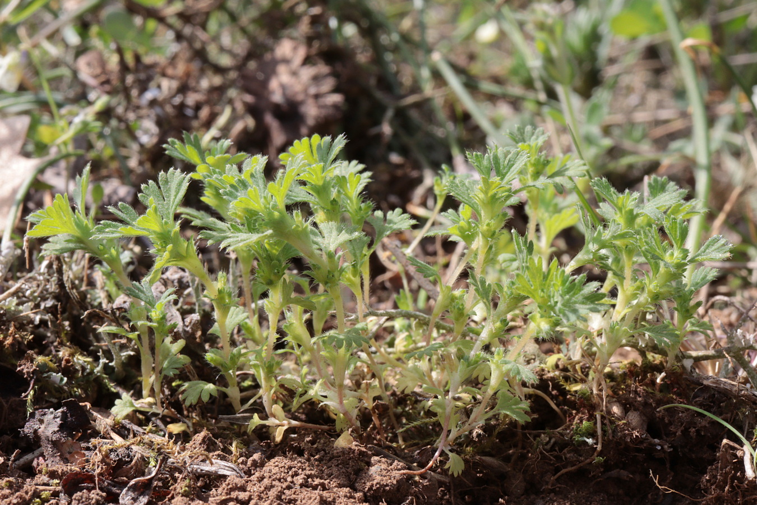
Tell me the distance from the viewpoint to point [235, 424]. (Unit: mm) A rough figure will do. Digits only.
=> 182
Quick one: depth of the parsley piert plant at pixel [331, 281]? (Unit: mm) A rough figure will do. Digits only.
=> 161
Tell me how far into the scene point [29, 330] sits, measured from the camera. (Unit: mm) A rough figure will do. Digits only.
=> 189
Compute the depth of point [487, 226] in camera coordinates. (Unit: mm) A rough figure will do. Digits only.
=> 165
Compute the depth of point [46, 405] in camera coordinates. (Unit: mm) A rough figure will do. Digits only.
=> 178
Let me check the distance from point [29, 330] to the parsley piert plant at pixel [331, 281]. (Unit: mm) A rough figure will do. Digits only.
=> 71
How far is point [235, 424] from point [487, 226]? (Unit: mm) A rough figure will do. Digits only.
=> 65
